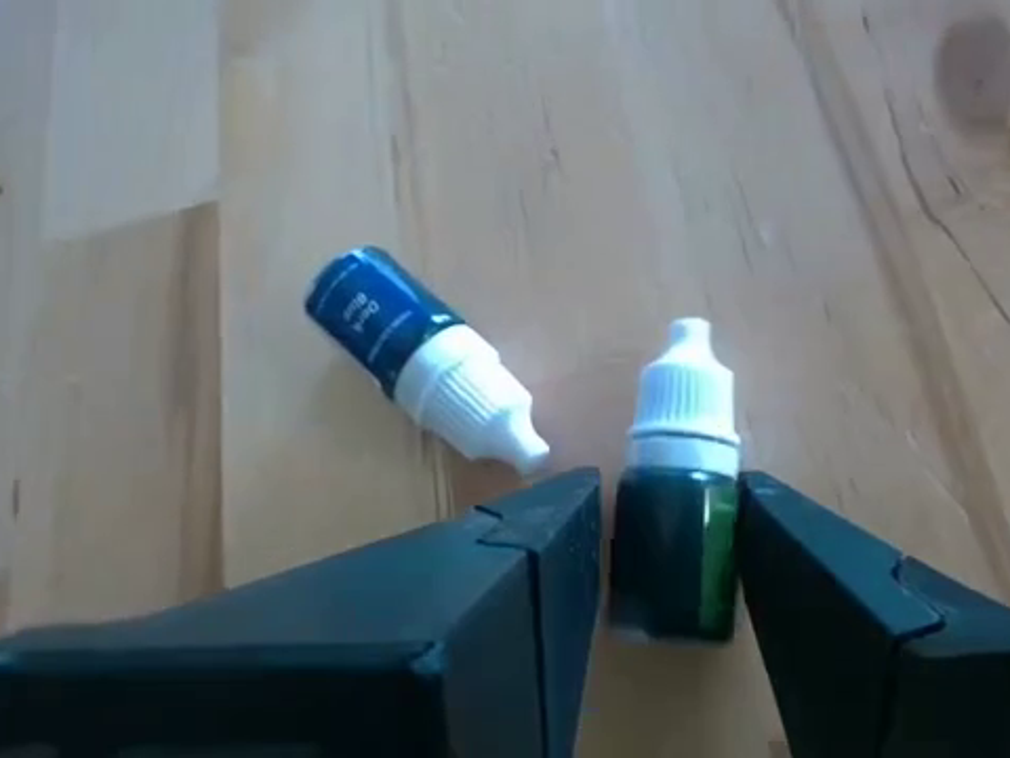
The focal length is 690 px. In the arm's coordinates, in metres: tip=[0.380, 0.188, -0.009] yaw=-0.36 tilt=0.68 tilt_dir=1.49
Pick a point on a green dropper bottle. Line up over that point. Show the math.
Green dropper bottle: pixel (678, 516)
Where the gripper would land: (676, 498)
Error right in the image ~ 0.001 m
Error up in the image ~ -0.004 m
Image right, in the arm's axes = (cos(yaw), sin(yaw)) = (cos(-0.36), sin(-0.36)) = (0.936, -0.352)
Image up, in the arm's axes = (-sin(yaw), cos(yaw)) = (0.352, 0.936)
Move = error right * image right + error up * image up = 0.001 * (0.936, -0.352) + (-0.004) * (0.352, 0.936) = (0.000, -0.004) m
Goal = tip + move = (0.380, 0.188) + (0.000, -0.004) = (0.380, 0.184) m
Length of the move = sqrt(0.000**2 + (-0.004)**2) = 0.004 m
Lined up before moving (within 0.02 m)? 0.004 < 0.02, so yes
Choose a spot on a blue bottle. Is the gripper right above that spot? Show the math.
Blue bottle: pixel (394, 333)
Where the gripper would land: (676, 498)
Error right in the image ~ -0.043 m
Error up in the image ~ 0.026 m
Image right, in the arm's axes = (cos(yaw), sin(yaw)) = (cos(-0.36), sin(-0.36)) = (0.936, -0.352)
Image up, in the arm's axes = (-sin(yaw), cos(yaw)) = (0.352, 0.936)
Move = error right * image right + error up * image up = -0.043 * (0.936, -0.352) + 0.026 * (0.352, 0.936) = (-0.031, 0.039) m
Goal = tip + move = (0.380, 0.188) + (-0.031, 0.039) = (0.349, 0.227) m
Length of the move = sqrt((-0.031)**2 + 0.039**2) = 0.050 m
Lined up (within 0.02 m)? 0.050 >= 0.02, so no
